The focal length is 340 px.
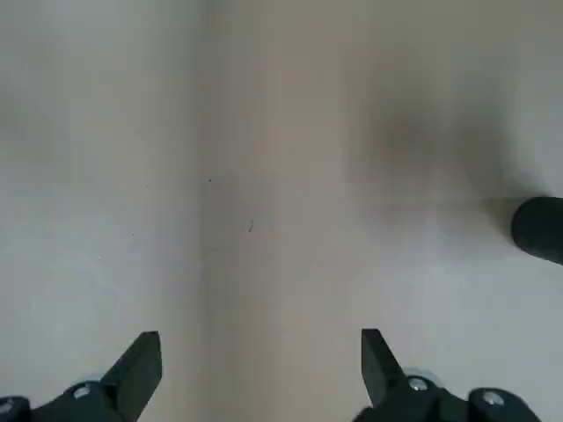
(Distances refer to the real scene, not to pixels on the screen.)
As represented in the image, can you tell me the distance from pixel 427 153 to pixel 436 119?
0.175ft

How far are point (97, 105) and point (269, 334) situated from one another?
1.506ft

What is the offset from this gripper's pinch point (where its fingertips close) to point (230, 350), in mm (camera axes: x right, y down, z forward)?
(-78, 176, 413)

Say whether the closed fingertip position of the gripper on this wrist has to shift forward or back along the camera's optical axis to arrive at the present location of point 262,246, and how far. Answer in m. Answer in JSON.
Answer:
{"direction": "forward", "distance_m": 0.392}

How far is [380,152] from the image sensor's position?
0.527m

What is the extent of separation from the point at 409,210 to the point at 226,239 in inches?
11.57

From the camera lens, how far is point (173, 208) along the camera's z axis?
54.6cm

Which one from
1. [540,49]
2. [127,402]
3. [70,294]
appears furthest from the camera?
[70,294]

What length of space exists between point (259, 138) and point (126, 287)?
32.9 centimetres

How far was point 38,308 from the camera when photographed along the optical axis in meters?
0.569

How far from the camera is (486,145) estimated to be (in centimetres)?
52.1

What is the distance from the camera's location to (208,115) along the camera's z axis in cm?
52.8

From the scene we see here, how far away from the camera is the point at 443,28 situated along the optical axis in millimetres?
504

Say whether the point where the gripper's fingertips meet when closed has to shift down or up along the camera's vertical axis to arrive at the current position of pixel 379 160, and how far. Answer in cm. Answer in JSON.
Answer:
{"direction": "up", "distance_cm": 13.6}

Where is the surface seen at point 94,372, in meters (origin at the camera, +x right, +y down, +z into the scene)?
(-0.322, 0.274, 0.579)

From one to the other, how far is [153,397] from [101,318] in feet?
0.535

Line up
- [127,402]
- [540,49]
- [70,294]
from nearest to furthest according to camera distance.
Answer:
1. [127,402]
2. [540,49]
3. [70,294]

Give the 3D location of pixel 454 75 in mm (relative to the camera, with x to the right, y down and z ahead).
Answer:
(260, -208, 511)

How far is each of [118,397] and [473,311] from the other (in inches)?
22.93

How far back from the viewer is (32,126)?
0.537 meters

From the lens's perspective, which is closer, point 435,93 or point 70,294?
point 435,93

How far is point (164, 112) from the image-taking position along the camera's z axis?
0.529 m

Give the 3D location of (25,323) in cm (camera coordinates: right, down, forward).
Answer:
(-43.6, 18.7, 57.2)

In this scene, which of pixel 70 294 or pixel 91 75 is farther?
pixel 70 294

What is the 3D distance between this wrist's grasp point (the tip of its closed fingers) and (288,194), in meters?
0.391

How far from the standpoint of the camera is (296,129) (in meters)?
0.527

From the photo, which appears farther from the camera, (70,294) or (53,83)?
(70,294)
